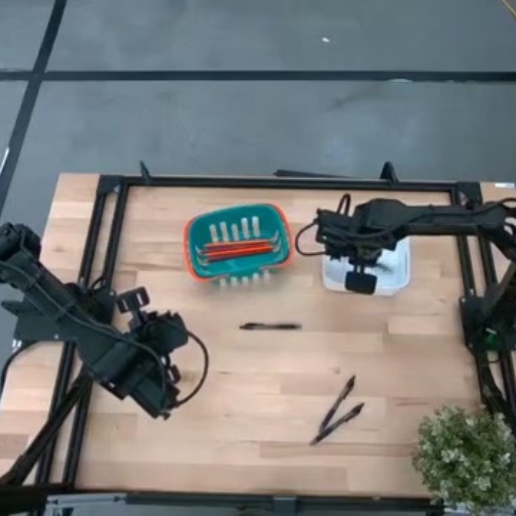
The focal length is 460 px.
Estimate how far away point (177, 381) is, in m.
0.80
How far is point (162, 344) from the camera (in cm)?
76.1
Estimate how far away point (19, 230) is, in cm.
68.6
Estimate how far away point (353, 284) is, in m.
0.95
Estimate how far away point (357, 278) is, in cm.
94.9
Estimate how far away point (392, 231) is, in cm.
77.6
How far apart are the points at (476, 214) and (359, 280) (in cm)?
30.1
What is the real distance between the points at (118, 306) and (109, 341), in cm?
17.1
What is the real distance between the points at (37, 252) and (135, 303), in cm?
17.5
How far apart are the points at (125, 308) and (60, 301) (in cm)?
16.4
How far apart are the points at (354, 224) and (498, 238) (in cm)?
24.2
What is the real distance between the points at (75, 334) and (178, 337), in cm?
18.0
